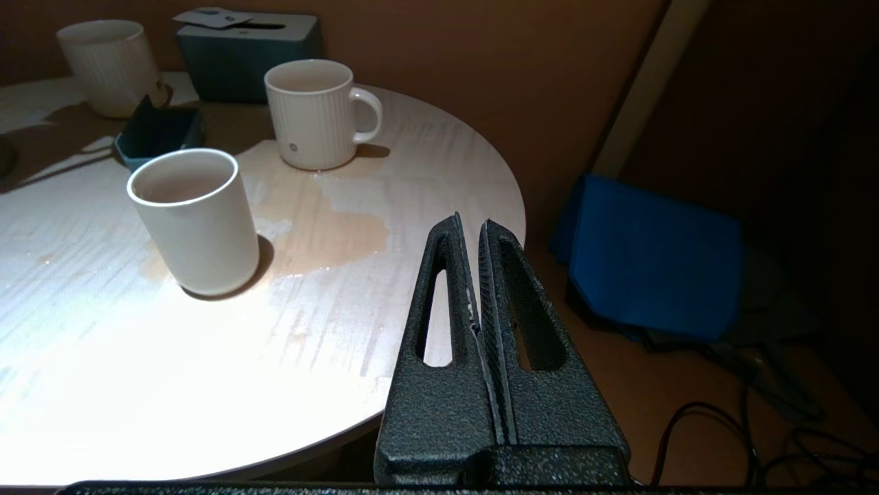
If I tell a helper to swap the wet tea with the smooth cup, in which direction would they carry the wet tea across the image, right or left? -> Left
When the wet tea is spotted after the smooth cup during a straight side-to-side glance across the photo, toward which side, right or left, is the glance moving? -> Right
